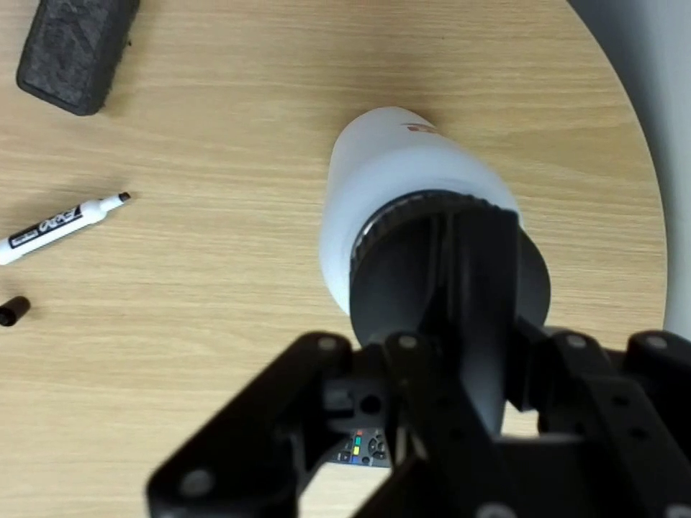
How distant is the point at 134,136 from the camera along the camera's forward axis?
0.406m

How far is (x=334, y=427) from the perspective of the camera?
12.1cm

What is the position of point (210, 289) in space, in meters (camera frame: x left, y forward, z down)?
(0.114, 0.451, 0.026)

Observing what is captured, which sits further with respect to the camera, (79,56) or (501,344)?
(79,56)

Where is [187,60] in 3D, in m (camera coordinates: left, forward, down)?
(0.115, 0.387, -0.145)

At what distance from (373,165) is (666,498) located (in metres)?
0.165

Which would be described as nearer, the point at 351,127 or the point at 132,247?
the point at 351,127

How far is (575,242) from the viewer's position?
440 mm

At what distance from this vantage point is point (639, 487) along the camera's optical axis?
2.88 inches

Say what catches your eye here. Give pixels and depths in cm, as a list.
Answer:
- white marker [60,225]: 41.2 cm
- dark eraser [75,57]: 36.1 cm
- black marker cap [12,311]: 43.0 cm

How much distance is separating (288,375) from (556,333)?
0.067m

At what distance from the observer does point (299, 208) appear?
42.7cm

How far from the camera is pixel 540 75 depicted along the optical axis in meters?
0.394

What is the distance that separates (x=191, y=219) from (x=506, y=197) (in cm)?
28.7

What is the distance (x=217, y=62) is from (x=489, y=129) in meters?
0.210

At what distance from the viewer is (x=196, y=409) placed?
0.492 meters

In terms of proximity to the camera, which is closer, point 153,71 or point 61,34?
point 61,34

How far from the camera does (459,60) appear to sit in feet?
1.277
